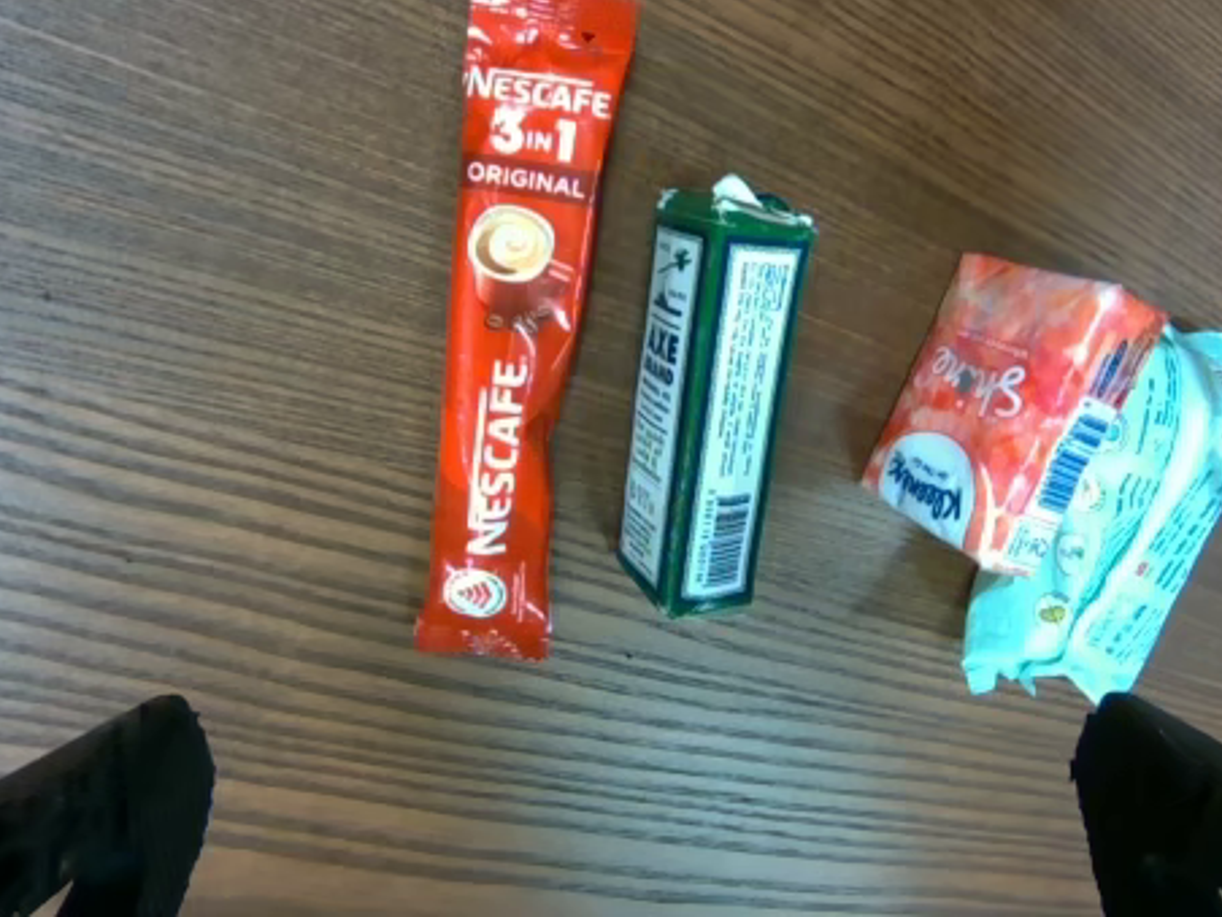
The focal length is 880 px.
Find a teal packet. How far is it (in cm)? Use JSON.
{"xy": [1069, 620], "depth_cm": 26.2}
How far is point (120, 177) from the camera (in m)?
0.17
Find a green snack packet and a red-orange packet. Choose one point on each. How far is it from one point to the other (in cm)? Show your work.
Green snack packet: pixel (734, 239), depth ≈ 18.0 cm
Red-orange packet: pixel (547, 28), depth ≈ 17.7 cm
Gap across the image ≈ 5.7 cm
Depth gap = 18.0 - 17.7 = 0.3 cm
Distance = √(gap across the image² + depth gap²) = √(5.7² + 0.3²) = 5.7 cm
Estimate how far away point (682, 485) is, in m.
0.20
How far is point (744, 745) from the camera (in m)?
0.28
